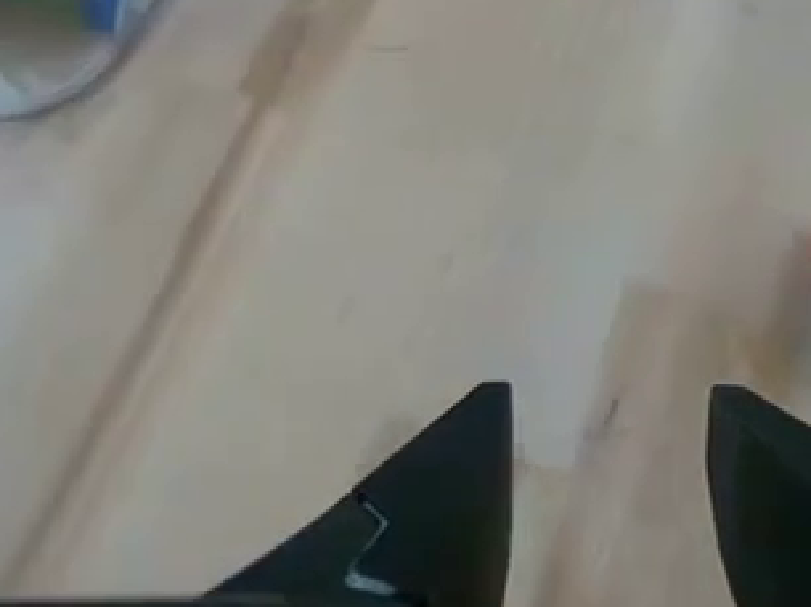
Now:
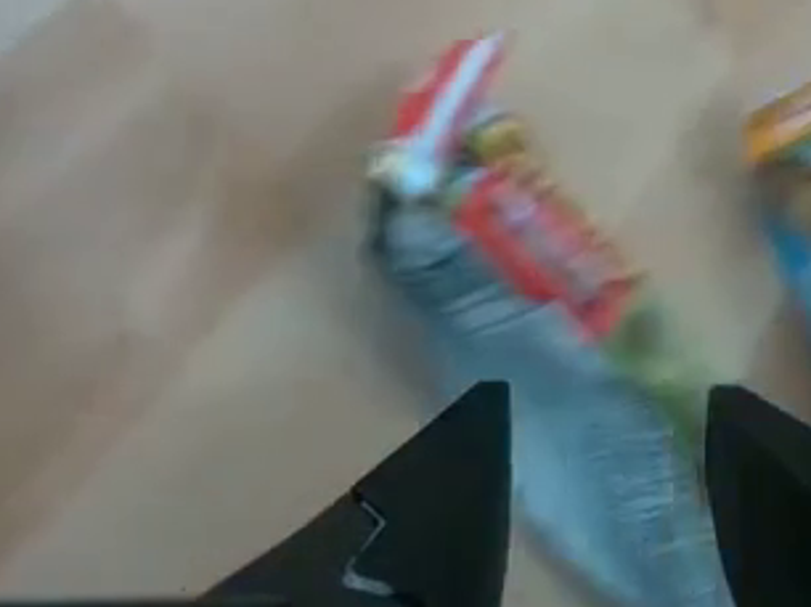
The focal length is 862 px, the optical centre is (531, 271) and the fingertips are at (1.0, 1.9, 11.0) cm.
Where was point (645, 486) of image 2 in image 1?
out of view
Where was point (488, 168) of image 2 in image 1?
out of view
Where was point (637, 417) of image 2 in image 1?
out of view
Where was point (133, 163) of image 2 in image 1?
[694, 355]
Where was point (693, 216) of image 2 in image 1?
out of view
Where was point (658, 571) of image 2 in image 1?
out of view
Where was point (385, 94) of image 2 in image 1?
[804, 244]
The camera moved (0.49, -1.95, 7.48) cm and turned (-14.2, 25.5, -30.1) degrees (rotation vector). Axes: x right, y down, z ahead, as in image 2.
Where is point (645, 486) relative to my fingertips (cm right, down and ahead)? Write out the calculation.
In image 1: out of view, so can't triangulate
Depth by eye ≈ 14.2 cm
Right of the camera = (x - centre x) · depth / focal length = (645 - 531) · 14.2 / 862 = 1.9 cm
Down from the camera = (y - centre y) · depth / focal length = (486 - 271) · 14.2 / 862 = 3.5 cm
From the fingertips = (right, down, depth) - fingertips = (1.9, 3.5, 14.2) - (1.0, 1.9, 11.0) = (0.9, 1.6, 3.2) cm
Between the fingers? no
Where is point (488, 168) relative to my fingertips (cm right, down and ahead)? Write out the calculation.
In image 1: out of view, so can't triangulate
Depth by eye ≈ 11.7 cm
Right of the camera = (x - centre x) · depth / focal length = (488 - 531) · 11.7 / 862 = -0.6 cm
Down from the camera = (y - centre y) · depth / focal length = (168 - 271) · 11.7 / 862 = -1.4 cm
From the fingertips = (right, down, depth) - fingertips = (-0.6, -1.4, 11.7) - (1.0, 1.9, 11.0) = (-1.6, -3.3, 0.7) cm
Between the fingers? no
